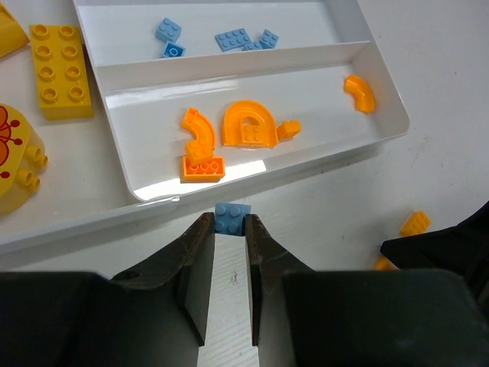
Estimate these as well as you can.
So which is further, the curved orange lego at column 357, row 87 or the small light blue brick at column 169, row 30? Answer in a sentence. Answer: The curved orange lego is more distant.
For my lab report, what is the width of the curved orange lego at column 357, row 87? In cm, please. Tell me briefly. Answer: About 2.1 cm, judging by the image.
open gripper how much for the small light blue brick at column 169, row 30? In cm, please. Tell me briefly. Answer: roughly 1.7 cm
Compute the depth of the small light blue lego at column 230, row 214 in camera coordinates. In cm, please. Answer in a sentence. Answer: It's about 15.0 cm away.
